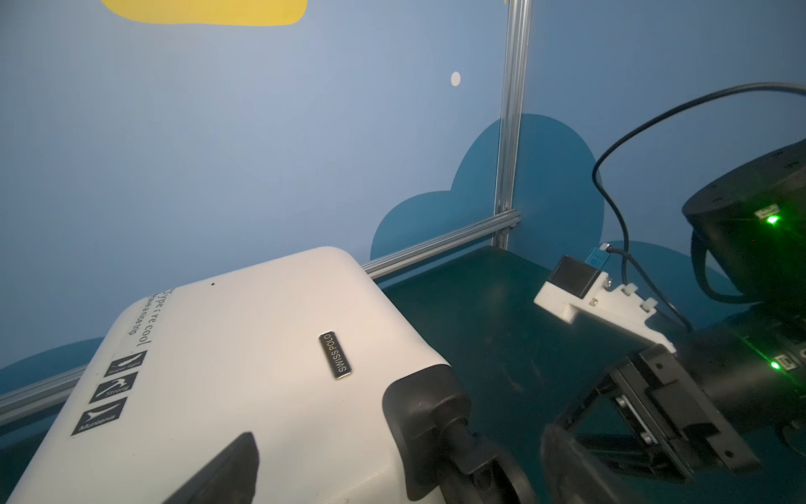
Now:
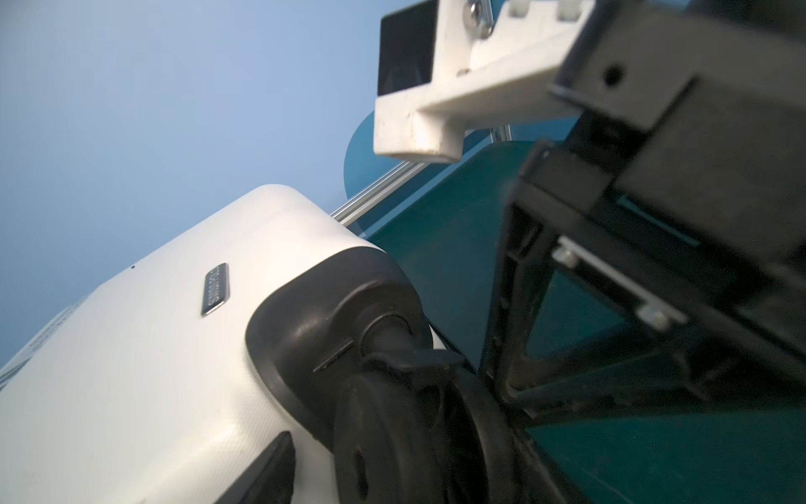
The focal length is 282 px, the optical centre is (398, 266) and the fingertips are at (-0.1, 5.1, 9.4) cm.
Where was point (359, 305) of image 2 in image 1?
[445, 407]
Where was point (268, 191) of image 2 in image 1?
[334, 256]
